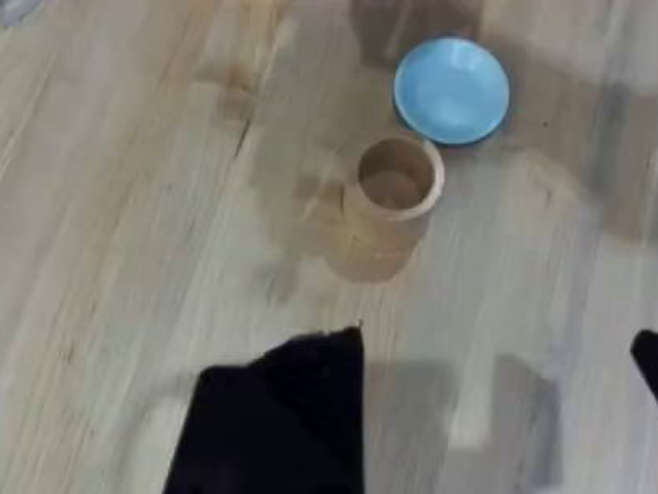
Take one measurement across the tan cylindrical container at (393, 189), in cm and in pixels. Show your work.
True span ~ 7.0 cm
Opposite edges: (371, 244), (413, 136)
Span in the image = sqrt((413 - 371)**2 + (244 - 136)**2) = 116 px
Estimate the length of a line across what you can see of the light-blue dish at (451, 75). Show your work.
True span ~ 7.9 cm
Opposite edges: (400, 65), (503, 117)
Span in the image = sqrt((503 - 400)**2 + (117 - 65)**2) = 115 px
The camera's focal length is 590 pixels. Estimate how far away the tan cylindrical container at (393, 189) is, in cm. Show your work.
Distance from the camera = focal length * true span / span in the image = 590 * 7.0 / 116 = 35.6 cm
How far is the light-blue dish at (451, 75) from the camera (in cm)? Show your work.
Distance from the camera = focal length * true span / span in the image = 590 * 7.9 / 115 = 40.5 cm
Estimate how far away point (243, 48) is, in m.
0.413
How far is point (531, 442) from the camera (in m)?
0.368
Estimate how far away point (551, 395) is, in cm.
37.5
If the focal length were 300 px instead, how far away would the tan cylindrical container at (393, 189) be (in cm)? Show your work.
Distance from the camera = focal length * true span / span in the image = 300 * 7.0 / 116 = 18.1 cm
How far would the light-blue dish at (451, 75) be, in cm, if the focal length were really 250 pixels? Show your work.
Distance from the camera = focal length * true span / span in the image = 250 * 7.9 / 115 = 17.2 cm
